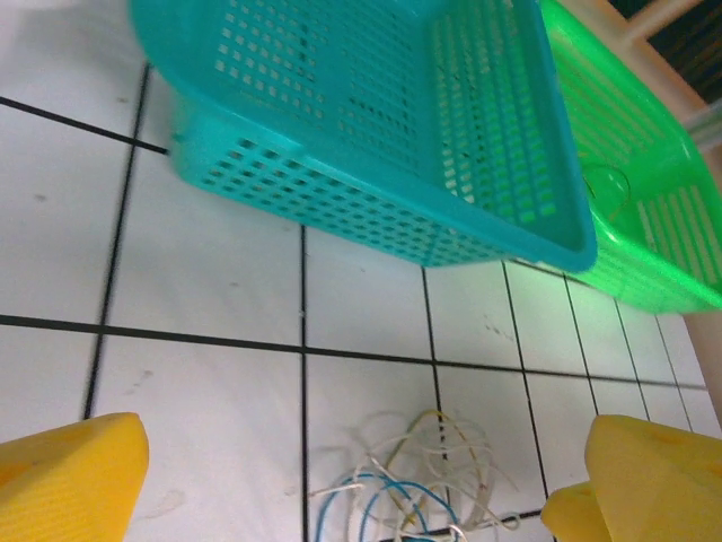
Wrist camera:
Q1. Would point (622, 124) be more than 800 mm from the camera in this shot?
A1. no

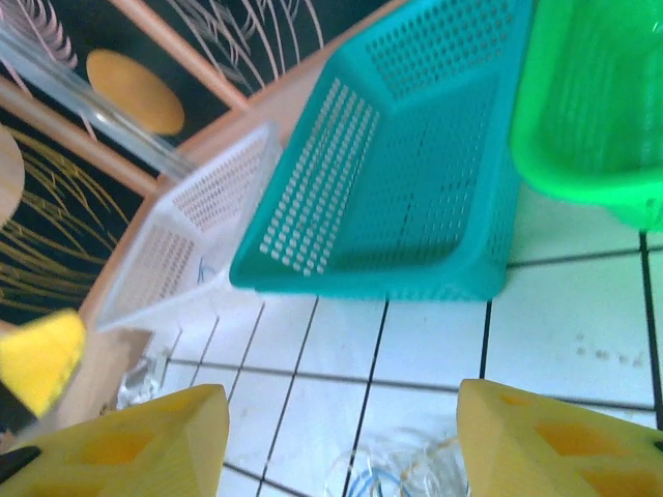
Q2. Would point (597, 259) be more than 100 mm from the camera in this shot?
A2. yes

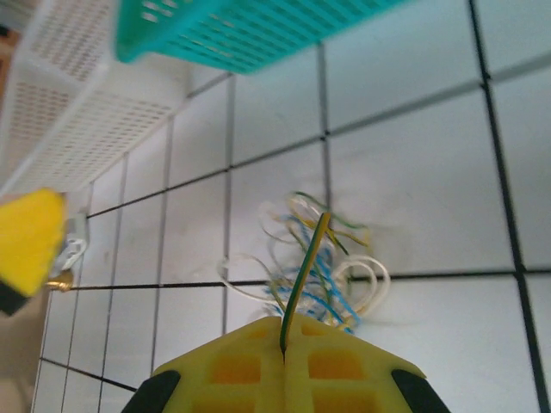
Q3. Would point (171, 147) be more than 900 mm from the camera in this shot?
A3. no

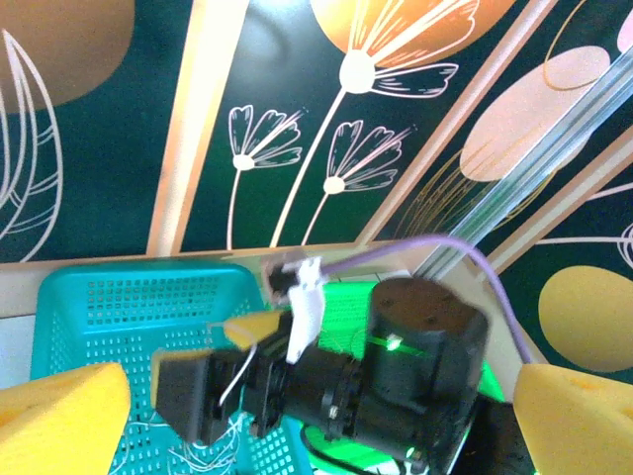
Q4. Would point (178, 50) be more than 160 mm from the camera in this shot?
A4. yes

